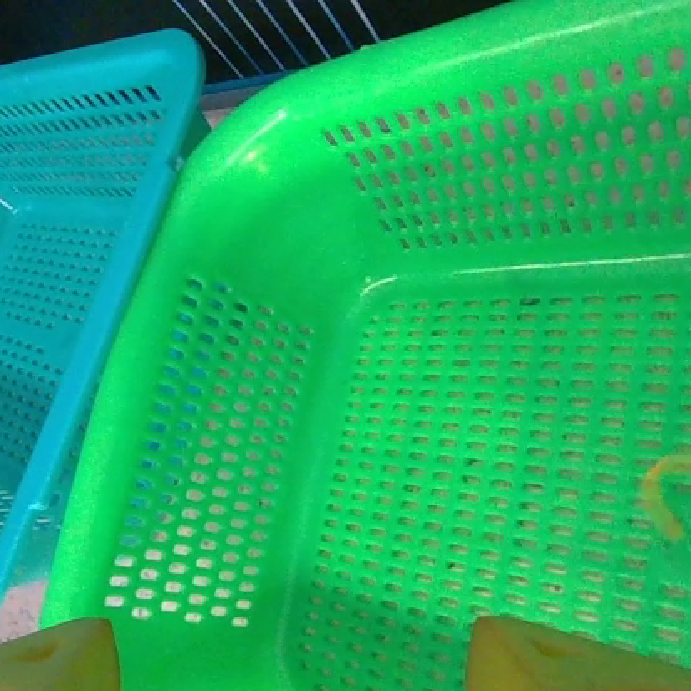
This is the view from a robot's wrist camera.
how much left or right till im lined up with the green basket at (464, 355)
Options: 71mm right | 71mm left
=> 71mm right
Along the approach direction, how far is the green basket past the fingertips?
Options: 387mm | 836mm | 179mm | 1807mm
=> 179mm
